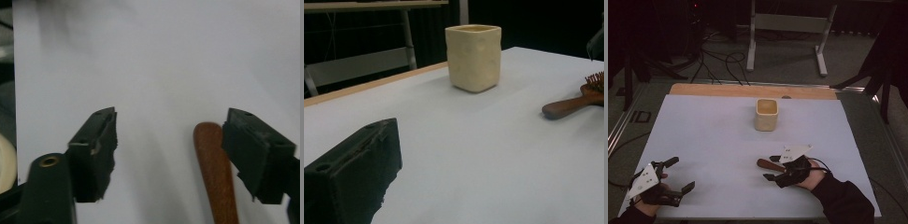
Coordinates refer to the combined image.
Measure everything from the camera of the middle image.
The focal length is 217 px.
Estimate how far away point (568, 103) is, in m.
0.334
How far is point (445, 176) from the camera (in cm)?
22.2
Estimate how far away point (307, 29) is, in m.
1.474
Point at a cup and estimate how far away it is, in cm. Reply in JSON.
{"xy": [474, 57], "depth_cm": 36.6}
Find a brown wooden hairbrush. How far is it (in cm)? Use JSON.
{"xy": [599, 95], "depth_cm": 36.4}
